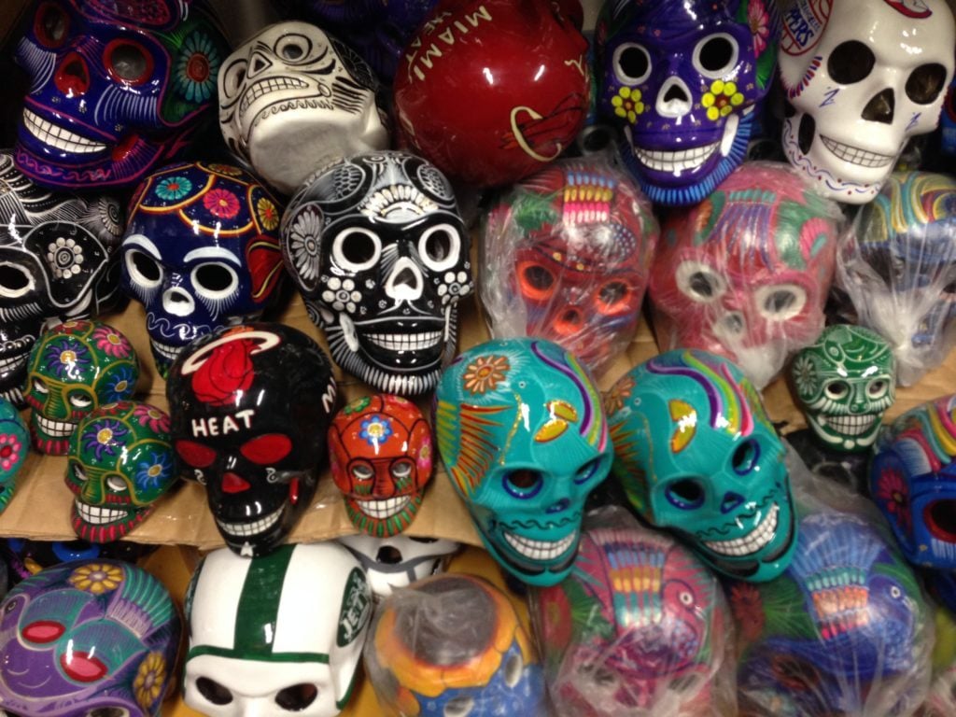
Prompt: The turquoise skull near (523,450) and the small green skull near (845,386): how much farther off is the second one in centimeters? Answer in a sentence.
Response: In this image, the small green skull near (845,386) is behind the turquoise skull near (523,450) by roughly 11.0cm.

Prompt: The green skull with face paint near (705,461) and the spot at pixel (535,296): how much farther off is the second one in centimeters? Answer in a sentence.
Response: In this image, the spot at pixel (535,296) is behind the green skull with face paint near (705,461) by roughly 11.5cm.

Prompt: Please determine how far apart the spot at pixel (535,296) and the turquoise skull near (523,450) are. In centimeters, please. Answer in a sentence.
Response: The estimated distance from the turquoise skull near (523,450) to the spot at pixel (535,296) is 16.3cm.

